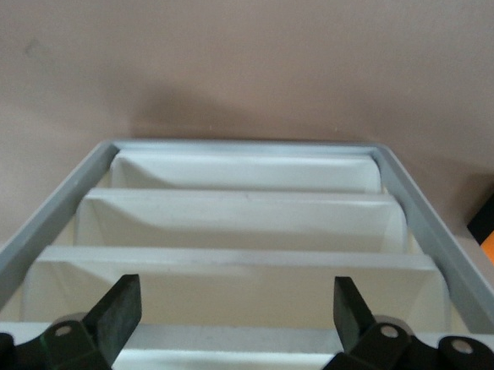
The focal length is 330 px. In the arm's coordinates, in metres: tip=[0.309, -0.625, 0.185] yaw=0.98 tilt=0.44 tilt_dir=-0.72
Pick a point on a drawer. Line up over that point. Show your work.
Drawer: at (239, 340)
Where the gripper would land: (237, 294)
Offset right in the image ≈ 0.003 m
Offset up in the image ≈ -0.001 m
Image right, in the arm's axes = (cos(yaw), sin(yaw)) = (cos(0.98), sin(0.98)) = (0.557, 0.830)
Image up, in the arm's axes = (-sin(yaw), cos(yaw)) = (-0.830, 0.557)
Move = offset right × image right + offset up × image up = 0.003 × (0.557, 0.830) + (-0.001) × (-0.830, 0.557) = (0.003, 0.002) m
New position = tip + move = (0.309, -0.625) + (0.003, 0.002) = (0.312, -0.623) m
Length of the move = √(0.003² + 0.002²) = 0.004 m
Already lined up (within 0.02 m)? 0.004 < 0.02, so yes
